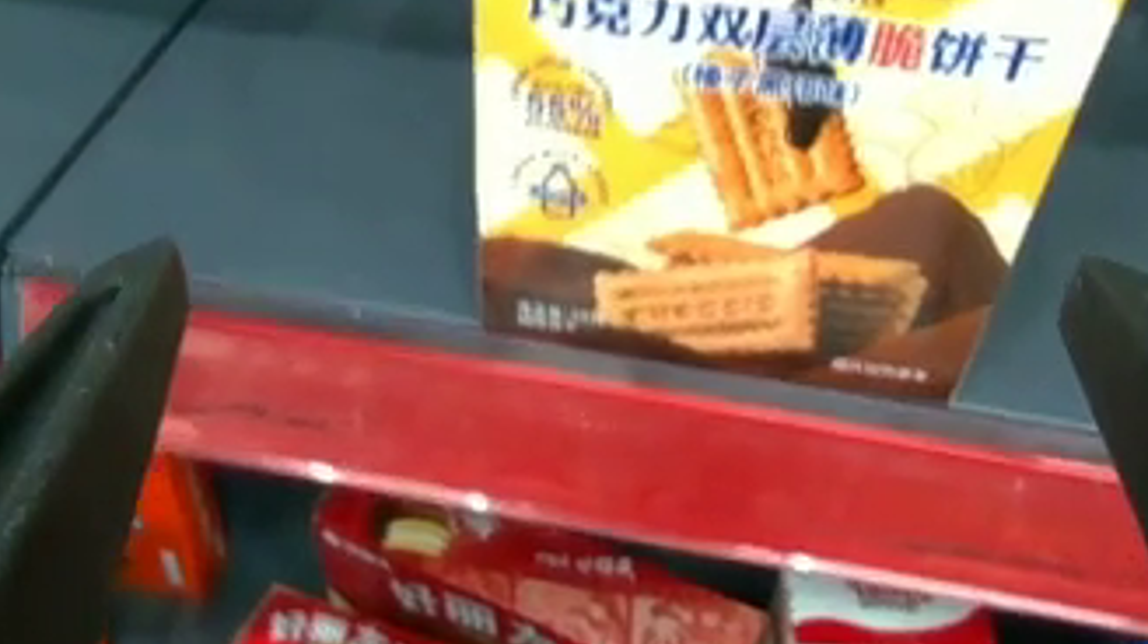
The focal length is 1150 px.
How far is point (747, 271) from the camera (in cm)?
24.3
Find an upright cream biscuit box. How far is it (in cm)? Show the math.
Position in the image: (817, 22)
Endpoints: (473, 1), (1096, 68)
Apparent size = √((1096 − 473)² + (68 − 1)²) = 627 px
Physical size ≈ 11.0 cm
Depth = focal length × physical size ÷ apparent size = 1150 × 11.0 ÷ 627 = 20.2 cm
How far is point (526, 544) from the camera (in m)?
0.572
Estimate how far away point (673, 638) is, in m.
0.541
